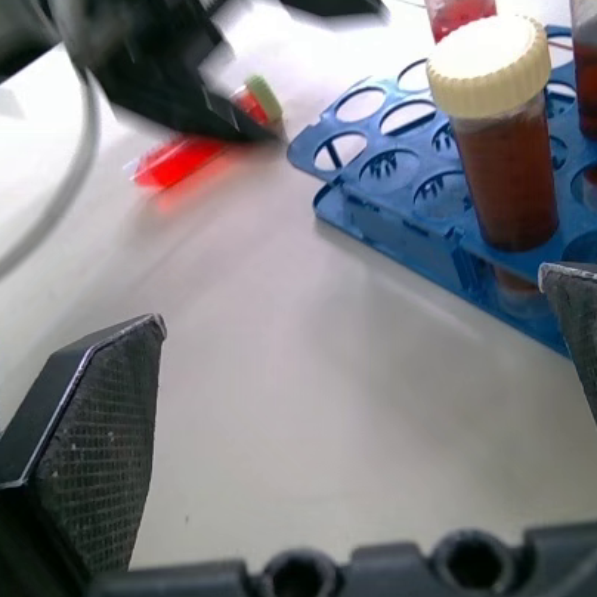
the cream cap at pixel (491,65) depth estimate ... 6.3 inches
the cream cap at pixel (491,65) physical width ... 1.3 inches
